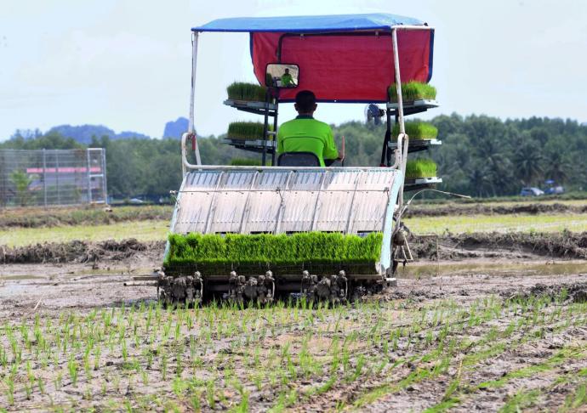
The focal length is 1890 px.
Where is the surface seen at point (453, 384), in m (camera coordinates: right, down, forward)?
(1.02, 1.13, 12.02)

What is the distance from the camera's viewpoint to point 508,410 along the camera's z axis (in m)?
10.9

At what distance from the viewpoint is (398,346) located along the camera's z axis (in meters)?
15.0

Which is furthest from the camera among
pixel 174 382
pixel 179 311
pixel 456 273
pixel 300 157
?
pixel 456 273

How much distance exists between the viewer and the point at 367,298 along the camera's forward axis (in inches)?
830

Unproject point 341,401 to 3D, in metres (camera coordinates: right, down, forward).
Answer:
(0.30, 1.20, 11.67)

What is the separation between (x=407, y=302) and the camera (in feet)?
68.4

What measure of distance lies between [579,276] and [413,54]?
397 cm

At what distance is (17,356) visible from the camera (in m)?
15.1

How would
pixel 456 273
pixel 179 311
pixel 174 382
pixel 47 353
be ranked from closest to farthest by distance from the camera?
1. pixel 174 382
2. pixel 47 353
3. pixel 179 311
4. pixel 456 273

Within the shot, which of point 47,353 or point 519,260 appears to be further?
point 519,260

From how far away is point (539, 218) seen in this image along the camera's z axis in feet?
187

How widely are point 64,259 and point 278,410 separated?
2709 centimetres

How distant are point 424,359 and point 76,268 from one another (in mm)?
22179

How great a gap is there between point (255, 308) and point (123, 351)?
5.24 meters

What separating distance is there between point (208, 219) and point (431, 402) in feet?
35.5

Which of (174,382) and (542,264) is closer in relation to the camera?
(174,382)

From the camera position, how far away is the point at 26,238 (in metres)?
50.4

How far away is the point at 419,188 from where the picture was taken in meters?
24.3

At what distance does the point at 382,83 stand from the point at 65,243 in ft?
46.8

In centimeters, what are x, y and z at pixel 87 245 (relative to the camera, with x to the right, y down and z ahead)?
(-431, 81, 3956)

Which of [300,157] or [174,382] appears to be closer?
[174,382]

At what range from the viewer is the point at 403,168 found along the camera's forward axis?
2267 cm
